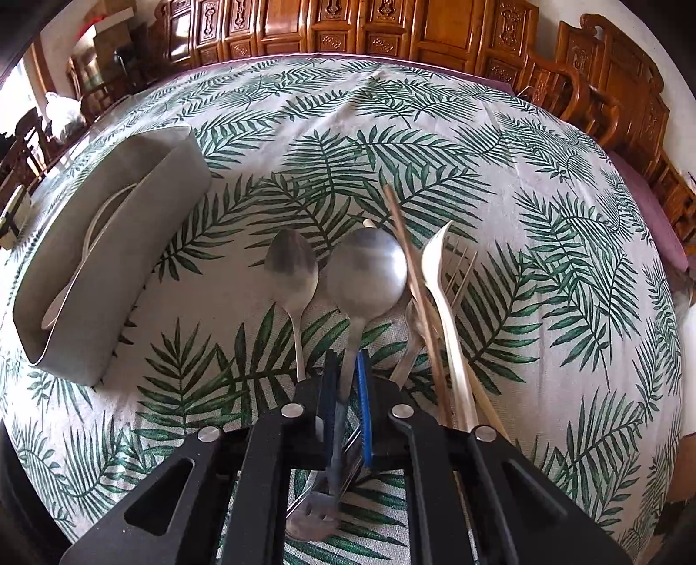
closest to cam between the spot at pixel (x=475, y=197) and the spot at pixel (x=184, y=269)?
spot at pixel (x=184, y=269)

In this picture, how far from the camera is the spot at pixel (x=543, y=153) in centimetres? A rough figure will do. Just the number.
24

Is the spot at pixel (x=533, y=238) in front of the spot at pixel (x=308, y=107), as seen from the camera?
yes

how far away is the spot at pixel (x=451, y=102) from the camera in this shot
In centimetres, please. A rough figure will do. Just the number.
28

the depth at the spot at pixel (x=439, y=369) in centimetres? A rough figure will do. Just the number.
12

I'd like to know the distance between the spot at pixel (x=475, y=197) and the spot at pixel (x=439, y=369). In centimetres, please. A rough figure will do. Just the number.
14

Based on this photo, what's the distance between the spot at pixel (x=308, y=107) and the spot at pixel (x=451, y=102) in centimetres? A rough figure will do. Just the number.
20

